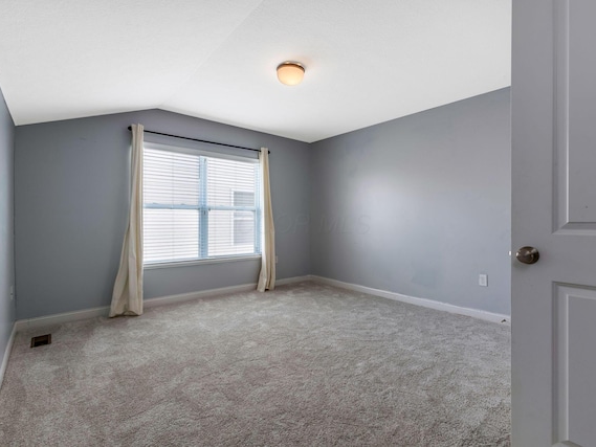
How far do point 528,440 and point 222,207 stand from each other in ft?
12.7

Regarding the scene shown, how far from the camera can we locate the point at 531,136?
112 cm

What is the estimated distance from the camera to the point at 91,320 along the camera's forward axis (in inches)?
129

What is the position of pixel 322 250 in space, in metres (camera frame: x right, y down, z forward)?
(0.41, 0.45, 5.09)

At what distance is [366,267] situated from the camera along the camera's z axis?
14.5 feet

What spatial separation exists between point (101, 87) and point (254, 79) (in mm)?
1301

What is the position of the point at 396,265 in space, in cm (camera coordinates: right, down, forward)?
(130, 55, 403)

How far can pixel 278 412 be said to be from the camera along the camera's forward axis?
171 cm

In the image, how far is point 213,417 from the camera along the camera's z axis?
1.68m

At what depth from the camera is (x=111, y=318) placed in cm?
336

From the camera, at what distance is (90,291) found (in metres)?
3.39

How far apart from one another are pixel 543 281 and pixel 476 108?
2.83 m

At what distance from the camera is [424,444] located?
1.46 metres

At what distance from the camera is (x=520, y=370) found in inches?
45.3

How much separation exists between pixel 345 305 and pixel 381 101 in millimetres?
2440

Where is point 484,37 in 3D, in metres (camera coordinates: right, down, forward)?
(1.35, -1.35, 2.20)

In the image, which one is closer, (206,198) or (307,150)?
(206,198)

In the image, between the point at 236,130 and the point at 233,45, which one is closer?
the point at 233,45

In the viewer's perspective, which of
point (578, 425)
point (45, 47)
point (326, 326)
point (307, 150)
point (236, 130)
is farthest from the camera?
point (307, 150)

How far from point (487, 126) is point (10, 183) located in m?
4.64

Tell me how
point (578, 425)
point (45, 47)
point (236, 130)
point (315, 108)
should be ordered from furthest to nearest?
point (236, 130)
point (315, 108)
point (45, 47)
point (578, 425)

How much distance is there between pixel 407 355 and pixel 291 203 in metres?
3.14

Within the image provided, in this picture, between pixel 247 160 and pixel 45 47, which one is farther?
pixel 247 160
